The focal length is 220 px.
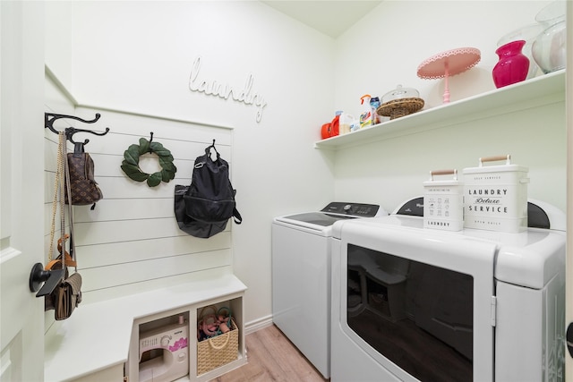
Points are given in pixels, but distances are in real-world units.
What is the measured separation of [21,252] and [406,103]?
179 cm

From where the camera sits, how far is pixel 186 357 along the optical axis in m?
1.36

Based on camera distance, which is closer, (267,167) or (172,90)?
(172,90)

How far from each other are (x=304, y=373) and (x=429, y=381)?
2.87 ft

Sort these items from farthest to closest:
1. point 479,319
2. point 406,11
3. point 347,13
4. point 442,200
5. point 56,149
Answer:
point 347,13, point 406,11, point 56,149, point 442,200, point 479,319

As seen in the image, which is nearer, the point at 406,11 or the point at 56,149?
the point at 56,149

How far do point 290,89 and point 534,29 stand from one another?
1521mm

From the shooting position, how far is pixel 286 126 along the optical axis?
6.49 ft

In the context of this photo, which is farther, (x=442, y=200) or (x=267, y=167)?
(x=267, y=167)

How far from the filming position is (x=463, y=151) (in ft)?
4.50

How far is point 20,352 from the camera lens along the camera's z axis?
0.51 metres

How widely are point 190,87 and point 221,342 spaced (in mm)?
1782

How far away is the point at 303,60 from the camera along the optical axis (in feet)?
6.86

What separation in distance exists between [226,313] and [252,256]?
45cm

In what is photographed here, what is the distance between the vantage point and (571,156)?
0.43 meters

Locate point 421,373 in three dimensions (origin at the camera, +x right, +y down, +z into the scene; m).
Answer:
(0.52, 0.70, 0.83)

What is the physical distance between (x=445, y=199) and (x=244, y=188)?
133cm

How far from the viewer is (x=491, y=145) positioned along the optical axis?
49.5 inches

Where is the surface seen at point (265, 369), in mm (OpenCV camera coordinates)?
(-140, 1194, 1442)

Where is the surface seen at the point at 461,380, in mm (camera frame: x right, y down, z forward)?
(581, 630, 718)

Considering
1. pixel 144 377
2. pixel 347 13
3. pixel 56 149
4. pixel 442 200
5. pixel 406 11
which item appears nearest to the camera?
pixel 442 200

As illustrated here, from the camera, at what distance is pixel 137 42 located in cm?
142

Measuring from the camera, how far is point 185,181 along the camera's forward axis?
1.55m
